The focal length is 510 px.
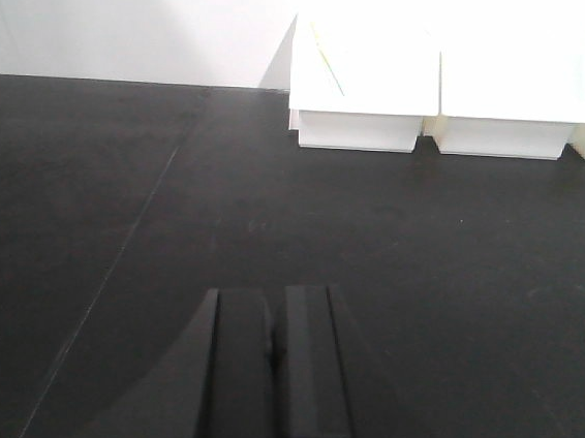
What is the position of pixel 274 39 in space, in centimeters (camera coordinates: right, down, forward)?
(-2.5, -25.5, 71.6)

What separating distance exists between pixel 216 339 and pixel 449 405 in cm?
23.6

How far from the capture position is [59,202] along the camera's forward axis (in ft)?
1.465

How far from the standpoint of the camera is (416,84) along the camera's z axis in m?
0.534

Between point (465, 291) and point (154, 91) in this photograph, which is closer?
point (465, 291)

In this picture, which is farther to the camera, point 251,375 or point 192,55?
point 192,55

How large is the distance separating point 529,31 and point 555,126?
225 millimetres

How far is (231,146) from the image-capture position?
1.860 feet

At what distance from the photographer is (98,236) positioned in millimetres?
407

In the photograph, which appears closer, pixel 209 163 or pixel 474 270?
pixel 474 270

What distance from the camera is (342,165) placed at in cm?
53.8

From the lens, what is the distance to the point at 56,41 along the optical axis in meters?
0.728

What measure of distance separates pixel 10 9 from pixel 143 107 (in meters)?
0.261

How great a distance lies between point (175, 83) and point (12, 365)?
0.543 metres

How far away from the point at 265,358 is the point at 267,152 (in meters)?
0.478

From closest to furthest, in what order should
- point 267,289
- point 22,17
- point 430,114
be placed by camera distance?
point 267,289, point 430,114, point 22,17

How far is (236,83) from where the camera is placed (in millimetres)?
751

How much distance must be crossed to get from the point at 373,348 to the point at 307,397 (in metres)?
0.253

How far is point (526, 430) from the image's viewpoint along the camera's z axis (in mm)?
283

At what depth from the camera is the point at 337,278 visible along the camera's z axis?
1.243 feet

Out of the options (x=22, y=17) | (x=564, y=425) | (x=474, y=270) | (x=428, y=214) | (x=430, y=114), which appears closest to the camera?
(x=564, y=425)

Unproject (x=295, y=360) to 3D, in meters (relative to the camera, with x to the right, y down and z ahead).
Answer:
(0.000, 0.024, 0.088)

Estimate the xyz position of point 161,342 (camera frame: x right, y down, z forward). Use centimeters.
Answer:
(-8.0, 7.6, 31.6)
